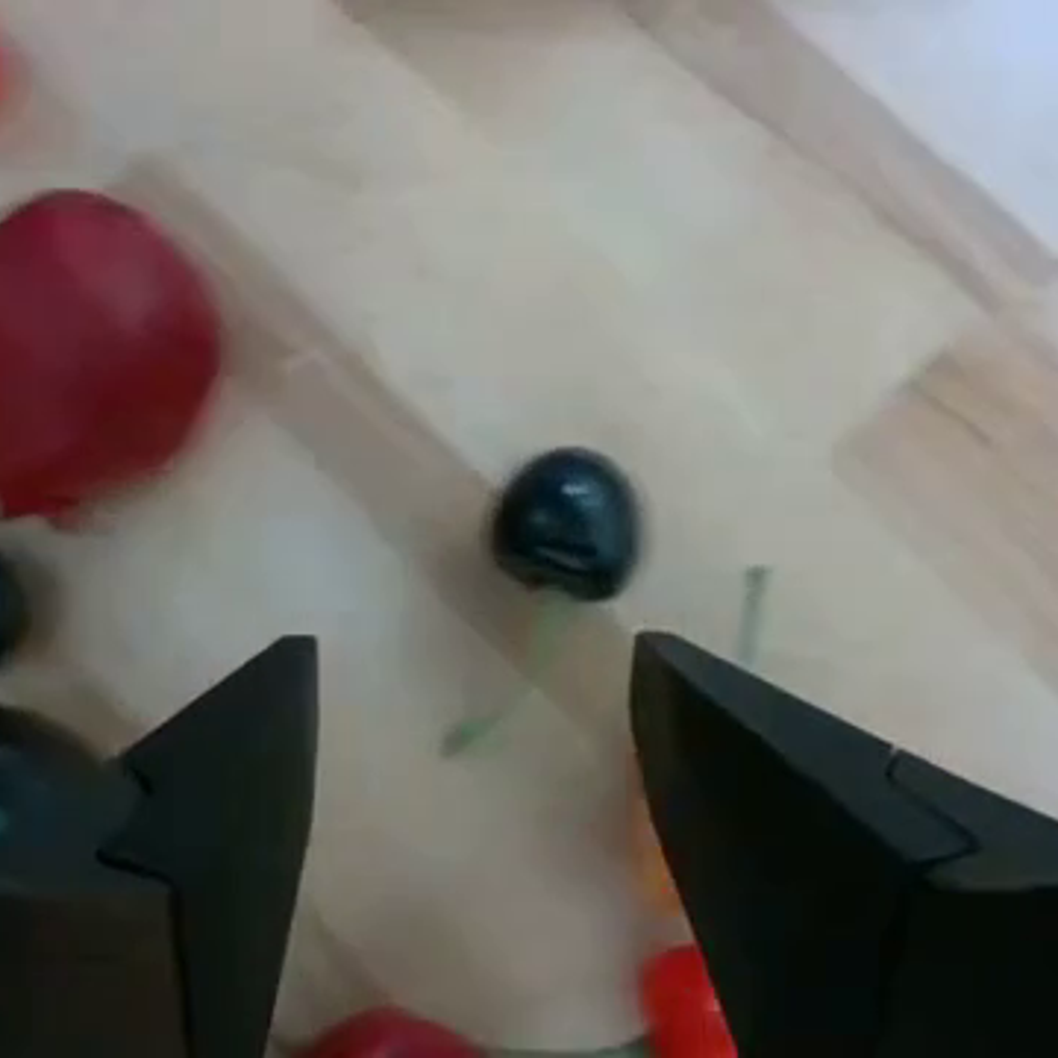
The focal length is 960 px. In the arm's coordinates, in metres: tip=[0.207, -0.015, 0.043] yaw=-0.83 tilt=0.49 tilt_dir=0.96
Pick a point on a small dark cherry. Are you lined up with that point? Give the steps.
Small dark cherry: at (562, 524)
Where the gripper would land: (501, 673)
Error right in the image ~ 0.010 m
Error up in the image ~ 0.023 m
Image right, in the arm's axes = (cos(yaw), sin(yaw)) = (cos(-0.83), sin(-0.83)) = (0.675, -0.738)
Image up, in the arm's axes = (-sin(yaw), cos(yaw)) = (0.738, 0.675)
Move = error right * image right + error up * image up = 0.010 * (0.675, -0.738) + 0.023 * (0.738, 0.675) = (0.024, 0.008) m
Goal = tip + move = (0.207, -0.015) + (0.024, 0.008) = (0.231, -0.007) m
Length of the move = sqrt(0.024**2 + 0.008**2) = 0.025 m
Lined up (within 0.02 m)? 0.025 >= 0.02, so no
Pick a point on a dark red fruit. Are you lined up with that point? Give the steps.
Dark red fruit: at (72, 351)
Where the gripper would land: (501, 673)
Error right in the image ~ -0.059 m
Error up in the image ~ 0.045 m
Image right, in the arm's axes = (cos(yaw), sin(yaw)) = (cos(-0.83), sin(-0.83)) = (0.675, -0.738)
Image up, in the arm's axes = (-sin(yaw), cos(yaw)) = (0.738, 0.675)
Move = error right * image right + error up * image up = -0.059 * (0.675, -0.738) + 0.045 * (0.738, 0.675) = (-0.007, 0.074) m
Goal = tip + move = (0.207, -0.015) + (-0.007, 0.074) = (0.200, 0.059) m
Length of the move = sqrt((-0.007)**2 + 0.074**2) = 0.074 m
Lined up (within 0.02 m)? 0.074 >= 0.02, so no
